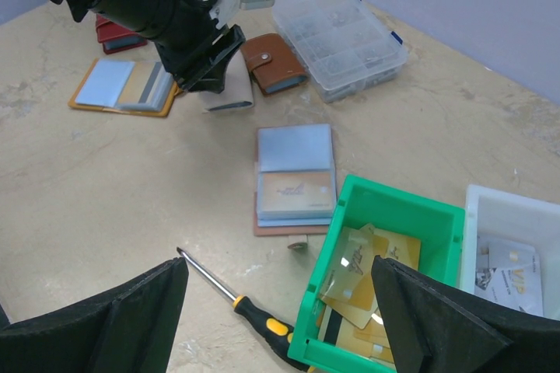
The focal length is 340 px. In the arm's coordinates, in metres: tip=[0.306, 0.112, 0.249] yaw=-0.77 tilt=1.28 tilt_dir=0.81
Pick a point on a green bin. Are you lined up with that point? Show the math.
Green bin: at (403, 213)
Where the gripper would land if lowered vertically: (291, 315)
Gap right in the image ≈ 0.119 m
Gap up in the image ≈ 0.094 m
Image right, in the arm's axes = (cos(yaw), sin(yaw)) = (cos(-0.77), sin(-0.77)) = (0.718, -0.696)
Image up, in the arm's axes = (-sin(yaw), cos(yaw)) = (0.696, 0.718)
Move = gap right × image right + gap up × image up = 0.119 × (0.718, -0.696) + 0.094 × (0.696, 0.718) = (0.151, -0.015) m
New position = tip + move = (0.306, 0.112) + (0.151, -0.015) = (0.457, 0.097) m
Distance to move = √(0.151² + (-0.015)²) = 0.152 m
Lined up (within 0.02 m)? 0.152 ≥ 0.02, so no
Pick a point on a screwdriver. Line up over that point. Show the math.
Screwdriver: at (274, 330)
Where the gripper would land if lowered vertically: (291, 315)
Gap right in the image ≈ -0.017 m
Gap up in the image ≈ -0.016 m
Image right, in the arm's axes = (cos(yaw), sin(yaw)) = (cos(-0.77), sin(-0.77)) = (0.718, -0.696)
Image up, in the arm's axes = (-sin(yaw), cos(yaw)) = (0.696, 0.718)
Move = gap right × image right + gap up × image up = -0.017 × (0.718, -0.696) + (-0.016) × (0.696, 0.718) = (-0.023, 0.000) m
New position = tip + move = (0.306, 0.112) + (-0.023, 0.000) = (0.283, 0.112) m
Distance to move = √((-0.023)² + 0.000²) = 0.023 m
Lined up already (within 0.02 m)? 0.023 ≥ 0.02, so no
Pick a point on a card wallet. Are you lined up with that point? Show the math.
Card wallet: at (274, 67)
Where the gripper would land if lowered vertically: (291, 315)
Gap right in the image ≈ -0.020 m
Gap up in the image ≈ 0.345 m
Image right, in the arm's axes = (cos(yaw), sin(yaw)) = (cos(-0.77), sin(-0.77)) = (0.718, -0.696)
Image up, in the arm's axes = (-sin(yaw), cos(yaw)) = (0.696, 0.718)
Move = gap right × image right + gap up × image up = -0.020 × (0.718, -0.696) + 0.345 × (0.696, 0.718) = (0.226, 0.262) m
New position = tip + move = (0.306, 0.112) + (0.226, 0.262) = (0.532, 0.374) m
Distance to move = √(0.226² + 0.262²) = 0.346 m
Lined up (within 0.02 m)? 0.346 ≥ 0.02, so no
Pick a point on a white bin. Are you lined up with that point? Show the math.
White bin: at (558, 228)
Where the gripper would land if lowered vertically: (291, 315)
Gap right in the image ≈ 0.271 m
Gap up in the image ≈ 0.073 m
Image right, in the arm's axes = (cos(yaw), sin(yaw)) = (cos(-0.77), sin(-0.77)) = (0.718, -0.696)
Image up, in the arm's axes = (-sin(yaw), cos(yaw)) = (0.696, 0.718)
Move = gap right × image right + gap up × image up = 0.271 × (0.718, -0.696) + 0.073 × (0.696, 0.718) = (0.245, -0.136) m
New position = tip + move = (0.306, 0.112) + (0.245, -0.136) = (0.551, -0.024) m
Distance to move = √(0.245² + (-0.136)²) = 0.280 m
Lined up (within 0.02 m)? 0.280 ≥ 0.02, so no
